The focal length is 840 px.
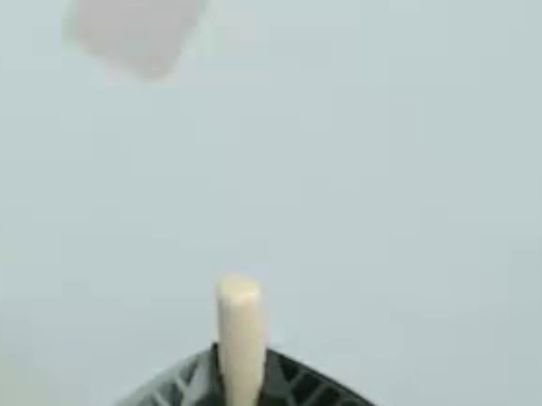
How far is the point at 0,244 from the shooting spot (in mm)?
417

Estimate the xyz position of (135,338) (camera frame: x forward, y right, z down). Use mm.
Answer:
(483, -78, 77)

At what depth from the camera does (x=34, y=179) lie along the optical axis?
1.319ft

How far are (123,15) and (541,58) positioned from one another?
0.774ft

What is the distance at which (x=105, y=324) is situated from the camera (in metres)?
0.470

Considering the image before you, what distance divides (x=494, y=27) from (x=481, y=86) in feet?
0.124

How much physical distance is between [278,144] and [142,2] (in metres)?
0.116

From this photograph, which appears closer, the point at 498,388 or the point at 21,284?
the point at 21,284

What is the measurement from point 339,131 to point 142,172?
0.106 meters

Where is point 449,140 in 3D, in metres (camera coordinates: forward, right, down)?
(0.478, 0.101, -0.035)

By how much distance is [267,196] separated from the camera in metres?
0.457

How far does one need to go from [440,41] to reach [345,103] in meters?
0.056

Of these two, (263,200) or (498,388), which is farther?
(498,388)

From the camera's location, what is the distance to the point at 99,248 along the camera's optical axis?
0.438 m

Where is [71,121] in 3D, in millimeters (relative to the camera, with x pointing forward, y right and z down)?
(387, -91, -37)

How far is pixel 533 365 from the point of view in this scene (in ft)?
2.119

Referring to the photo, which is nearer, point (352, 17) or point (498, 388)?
point (352, 17)

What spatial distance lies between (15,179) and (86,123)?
0.044 metres

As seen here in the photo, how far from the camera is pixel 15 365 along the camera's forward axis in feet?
1.517

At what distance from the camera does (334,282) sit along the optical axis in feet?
1.690

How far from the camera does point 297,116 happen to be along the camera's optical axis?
1.413 feet
